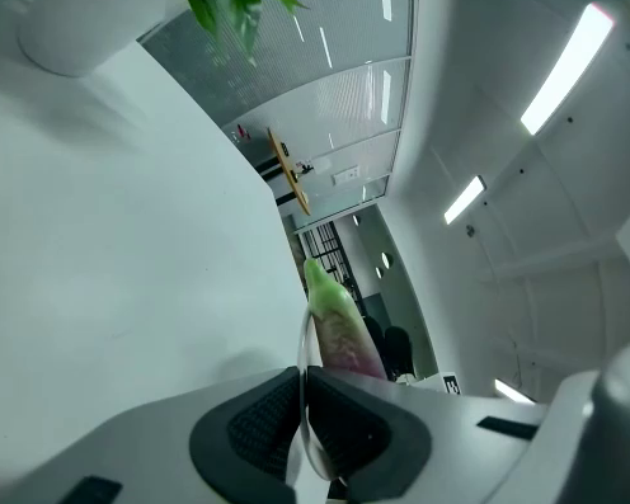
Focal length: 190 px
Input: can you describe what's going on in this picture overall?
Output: a black-tipped gripper is reaching over a white table in an indoor space, with a green and purplish-pink vegetable-looking item just past its fingers. there's a leafy green plant at the top, and glass panels and a wooden table in the background. bright rectangular lights line the pale ceiling.
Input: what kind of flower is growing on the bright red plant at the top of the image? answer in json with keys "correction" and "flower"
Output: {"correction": "the plant at the top has green leaves, not red ones", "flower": null}
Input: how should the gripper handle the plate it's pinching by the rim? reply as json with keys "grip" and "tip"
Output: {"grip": "keep a firm, even pinch on the rim", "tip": "move slowly and keep it from tilting so nothing on it slides off"}
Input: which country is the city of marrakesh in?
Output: morocco
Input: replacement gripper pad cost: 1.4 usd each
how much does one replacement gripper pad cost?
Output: 1.4 usd
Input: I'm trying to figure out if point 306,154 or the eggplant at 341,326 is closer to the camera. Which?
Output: Pretty sure it's the eggplant at 341,326.
